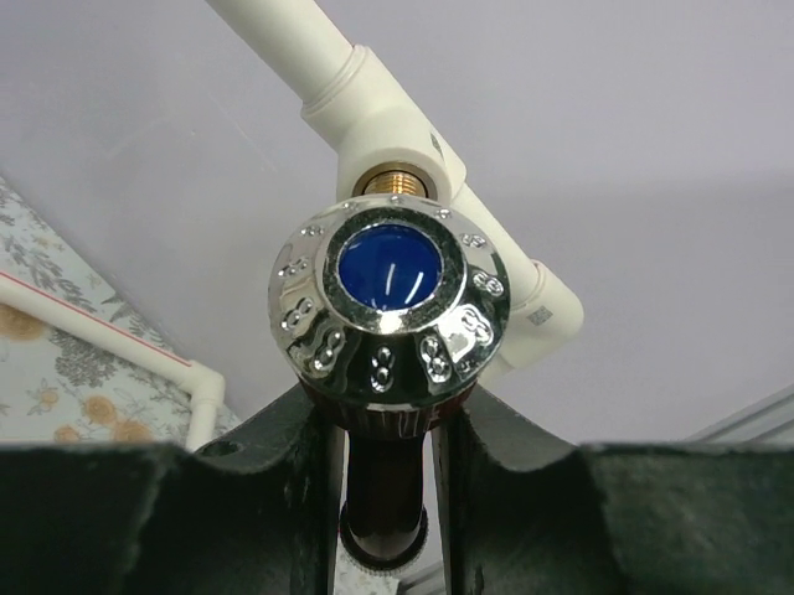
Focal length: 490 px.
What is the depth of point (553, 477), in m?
0.042
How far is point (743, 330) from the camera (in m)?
0.472
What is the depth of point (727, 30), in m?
0.389
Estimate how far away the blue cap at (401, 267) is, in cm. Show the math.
Physical size ~ 1.8 cm
Opposite edges: (339, 267), (441, 267)
Size in the image = 441 - 339 = 102 px
Depth = focal length * physical size / size in the image = 490 * 1.8 / 102 = 8.6 cm
